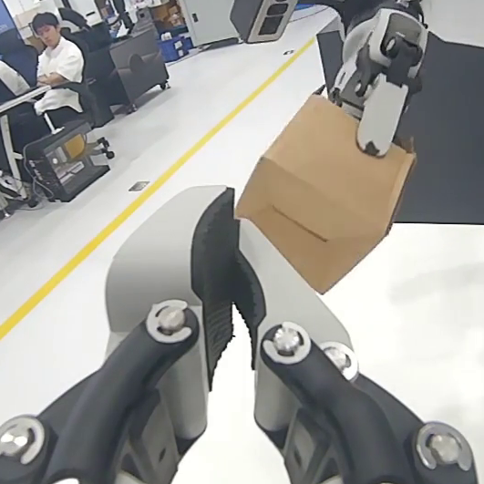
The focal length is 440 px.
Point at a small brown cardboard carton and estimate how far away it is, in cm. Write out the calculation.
Pixel: (325, 200)
Edges: (270, 146), (383, 237)
Apparent span = √((383 − 270)² + (237 − 146)²) = 145 px
True span ≈ 8.2 cm
Distance = focal length × true span / apparent span = 440 × 8.2 / 145 = 24.9 cm
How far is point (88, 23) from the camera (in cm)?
426.5
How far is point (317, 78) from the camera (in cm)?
372.0
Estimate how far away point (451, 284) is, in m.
0.62
